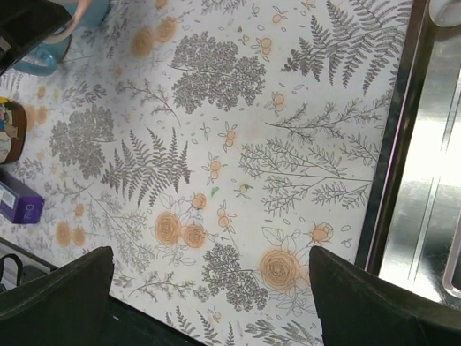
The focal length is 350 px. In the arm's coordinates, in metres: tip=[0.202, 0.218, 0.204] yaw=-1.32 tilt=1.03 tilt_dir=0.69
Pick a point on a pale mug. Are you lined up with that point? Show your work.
Pale mug: pixel (449, 9)
Spot straight below the gripper: (336, 235)
Gap right in the picture ≈ 0.085 m
Gap up in the picture ≈ 0.169 m
Picture right, in the arm's axes = (cos(yaw), sin(yaw)) = (cos(-1.32), sin(-1.32)) = (0.248, -0.969)
Picture up, in the arm's axes = (-sin(yaw), cos(yaw)) = (0.969, 0.248)
Move = gap right * picture right + gap up * picture up = 0.085 * (0.248, -0.969) + 0.169 * (0.969, 0.248) = (0.185, -0.040) m
Target = tip + move = (0.202, 0.218) + (0.185, -0.040) = (0.387, 0.178) m
Length of the move = sqrt(0.185^2 + (-0.040)^2) = 0.189 m
Lined up (within 0.02 m)? 0.189 >= 0.02, so no
